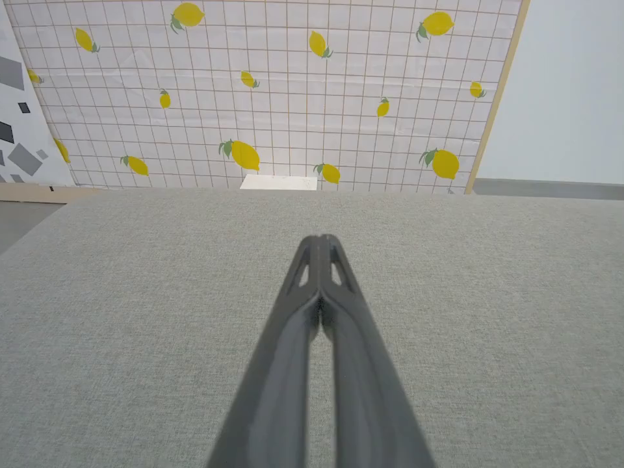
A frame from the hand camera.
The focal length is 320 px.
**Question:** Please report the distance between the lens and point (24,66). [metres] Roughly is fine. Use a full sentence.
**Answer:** From where the picture was taken, point (24,66) is about 0.79 metres away.

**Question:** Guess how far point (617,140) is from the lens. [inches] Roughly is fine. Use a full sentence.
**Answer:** From the lens, point (617,140) is about 41 inches away.

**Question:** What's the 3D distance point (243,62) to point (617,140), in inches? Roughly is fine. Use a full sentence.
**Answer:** Point (617,140) lies at a distance from point (243,62) of about 49 inches.

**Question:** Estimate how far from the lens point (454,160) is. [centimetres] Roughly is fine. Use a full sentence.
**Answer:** The distance from the camera to point (454,160) is 92 centimetres.

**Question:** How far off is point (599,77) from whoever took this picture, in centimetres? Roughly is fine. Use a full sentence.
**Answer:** From the viewpoint of this photo, point (599,77) is 92 centimetres away.

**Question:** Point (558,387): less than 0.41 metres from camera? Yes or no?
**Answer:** yes

